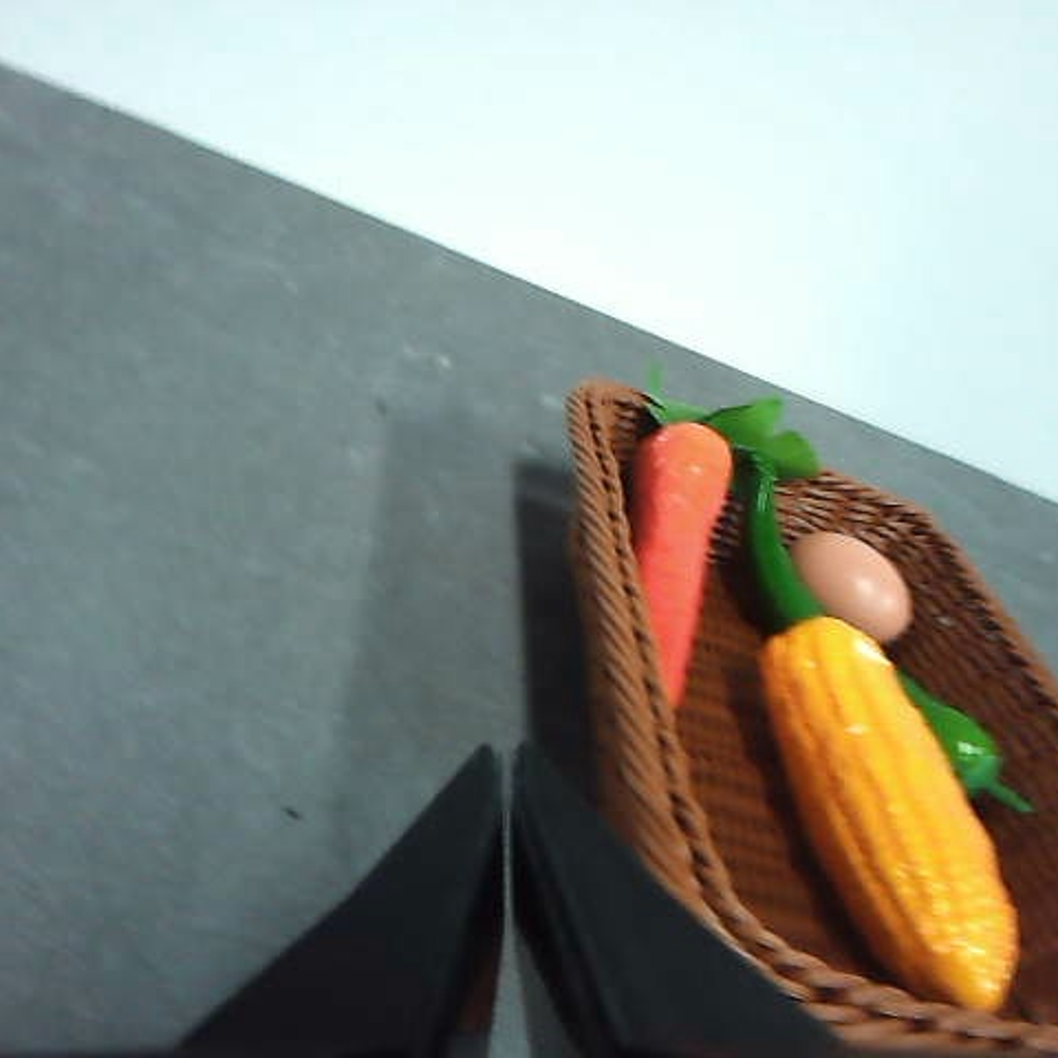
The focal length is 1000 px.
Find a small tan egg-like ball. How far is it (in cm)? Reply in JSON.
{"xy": [860, 589], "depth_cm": 42.6}
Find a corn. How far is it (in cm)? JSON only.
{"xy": [900, 843], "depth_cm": 28.1}
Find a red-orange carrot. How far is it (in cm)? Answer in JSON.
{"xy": [679, 483], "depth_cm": 39.2}
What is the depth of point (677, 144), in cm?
69.2
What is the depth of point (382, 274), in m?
0.623
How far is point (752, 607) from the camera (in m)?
0.431
